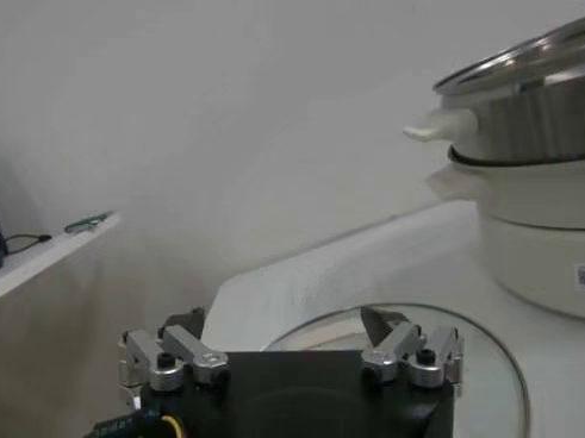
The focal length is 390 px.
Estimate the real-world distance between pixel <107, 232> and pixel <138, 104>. Best guess: 0.269 m.
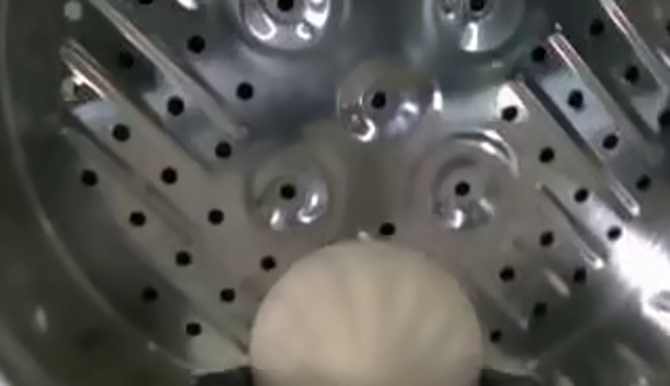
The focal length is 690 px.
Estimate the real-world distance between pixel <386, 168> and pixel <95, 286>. Best guess: 0.130 m.
